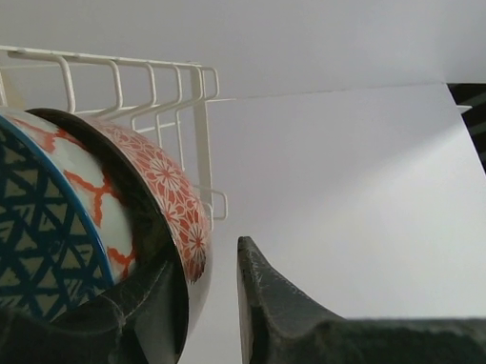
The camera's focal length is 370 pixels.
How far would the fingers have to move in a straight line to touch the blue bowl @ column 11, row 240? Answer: 8.7 centimeters
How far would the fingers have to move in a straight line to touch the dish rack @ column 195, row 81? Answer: 25.2 centimeters
